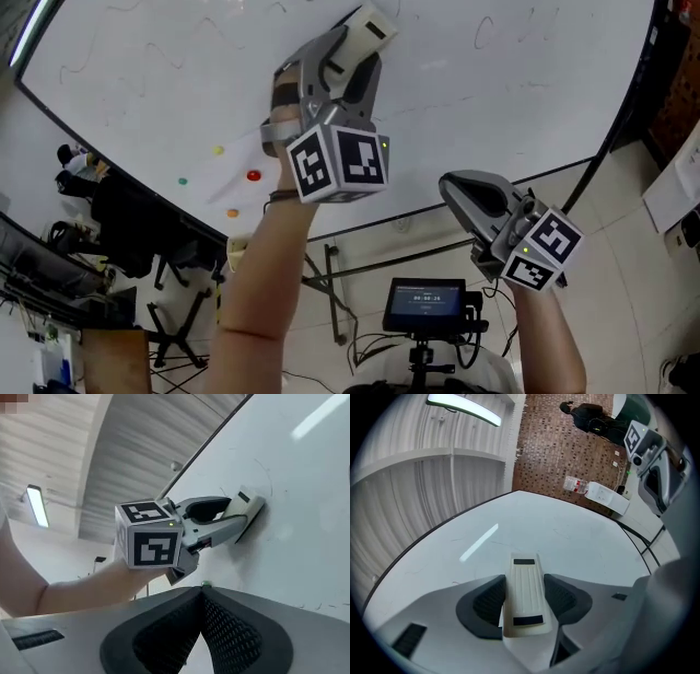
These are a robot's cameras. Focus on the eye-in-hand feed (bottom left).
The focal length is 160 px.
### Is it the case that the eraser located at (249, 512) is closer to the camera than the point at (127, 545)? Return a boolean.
false

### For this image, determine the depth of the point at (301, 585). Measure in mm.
182mm

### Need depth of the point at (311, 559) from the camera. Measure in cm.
17.2cm

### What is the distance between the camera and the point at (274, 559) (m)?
0.228m

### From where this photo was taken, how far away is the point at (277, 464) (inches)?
9.2in

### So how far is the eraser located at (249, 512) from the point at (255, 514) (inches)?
1.7in

